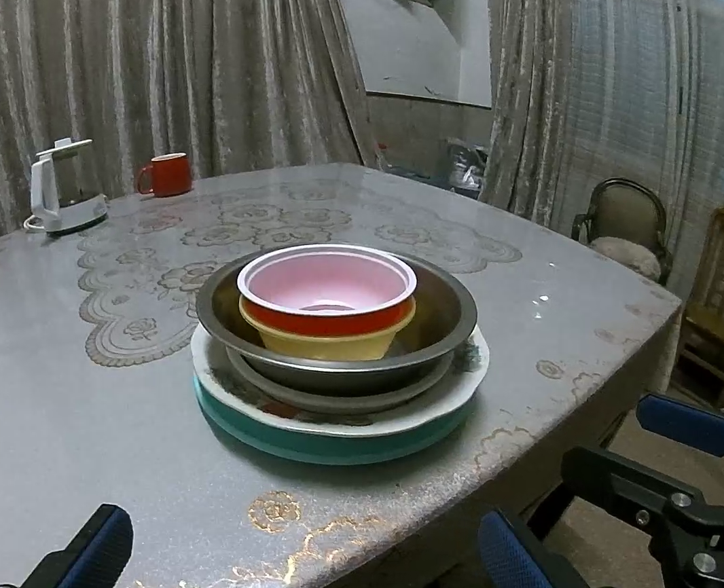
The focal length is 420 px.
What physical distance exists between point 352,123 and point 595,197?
1.385 metres

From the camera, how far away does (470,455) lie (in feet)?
0.787

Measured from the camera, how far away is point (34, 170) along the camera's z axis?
0.540 metres

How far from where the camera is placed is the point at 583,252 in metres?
0.661

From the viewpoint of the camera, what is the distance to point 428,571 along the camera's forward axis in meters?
0.216

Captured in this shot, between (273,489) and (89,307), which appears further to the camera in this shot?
(89,307)

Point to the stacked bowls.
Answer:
[329,311]

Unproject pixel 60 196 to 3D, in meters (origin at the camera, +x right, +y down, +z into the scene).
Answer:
(-0.538, -0.214, 0.614)

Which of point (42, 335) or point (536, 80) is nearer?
point (42, 335)

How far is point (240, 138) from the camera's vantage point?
2005 mm

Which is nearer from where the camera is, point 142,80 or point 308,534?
point 308,534

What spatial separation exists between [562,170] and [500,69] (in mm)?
769

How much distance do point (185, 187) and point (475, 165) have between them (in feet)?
7.921

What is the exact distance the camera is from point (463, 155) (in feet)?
9.418

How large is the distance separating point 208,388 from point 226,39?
210.3cm

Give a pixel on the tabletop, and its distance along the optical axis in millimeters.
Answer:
(37,419), 227 millimeters

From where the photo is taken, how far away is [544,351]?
35.8cm

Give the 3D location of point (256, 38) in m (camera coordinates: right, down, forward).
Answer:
(-0.466, -1.339, 1.803)

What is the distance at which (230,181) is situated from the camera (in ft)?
3.070
